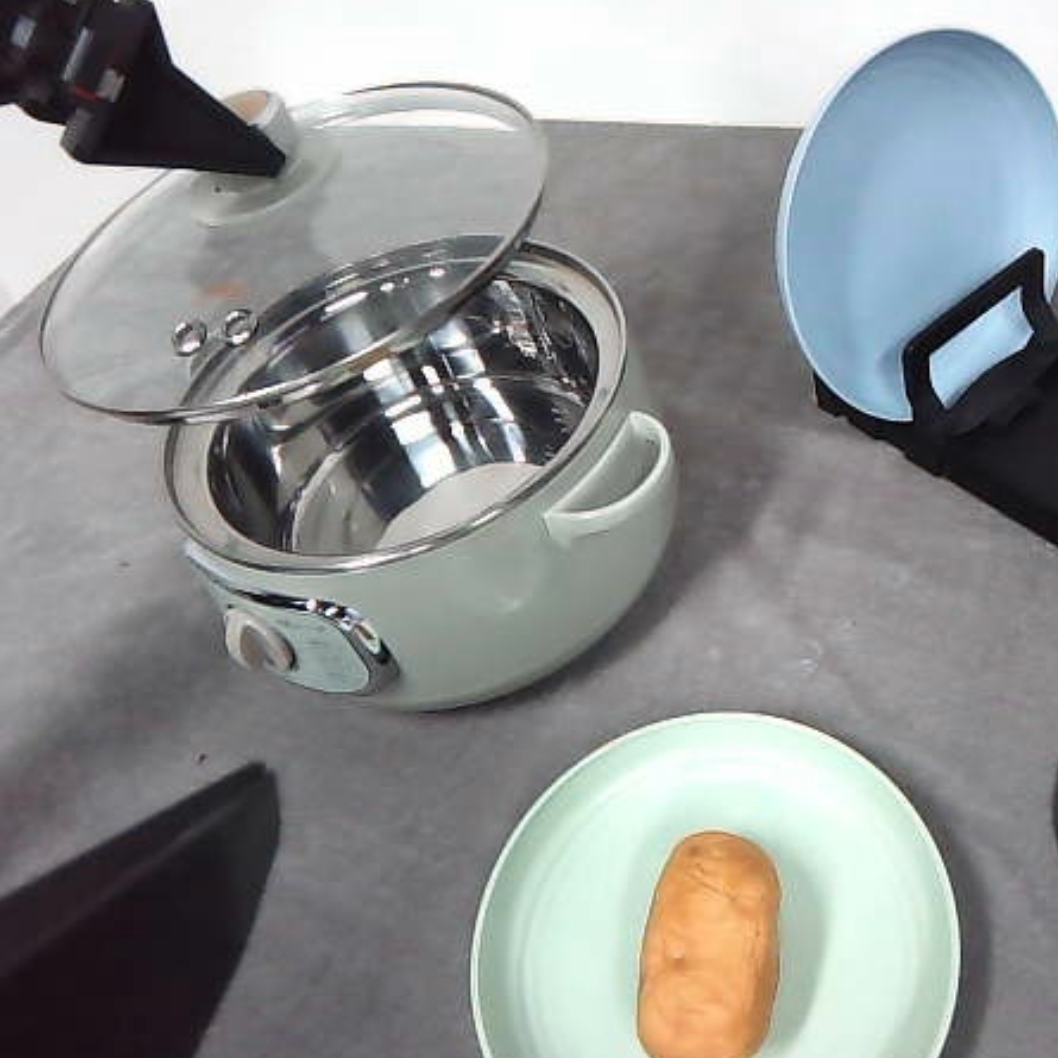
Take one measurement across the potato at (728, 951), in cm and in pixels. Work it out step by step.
Actual size: about 5.3 cm
Edges: (639, 949), (779, 953)
Apparent size = sqrt((779 - 639)^2 + (953 - 949)^2) = 140 px
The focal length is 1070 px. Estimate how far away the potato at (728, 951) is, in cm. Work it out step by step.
Depth = focal length * actual size / apparent size = 1070 * 5.3 / 140 = 40.5 cm
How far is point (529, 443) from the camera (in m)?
0.636
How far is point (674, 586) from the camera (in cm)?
59.0
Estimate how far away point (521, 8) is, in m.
0.891
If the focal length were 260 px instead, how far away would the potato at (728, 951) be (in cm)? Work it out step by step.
Depth = focal length * actual size / apparent size = 260 * 5.3 / 140 = 9.8 cm
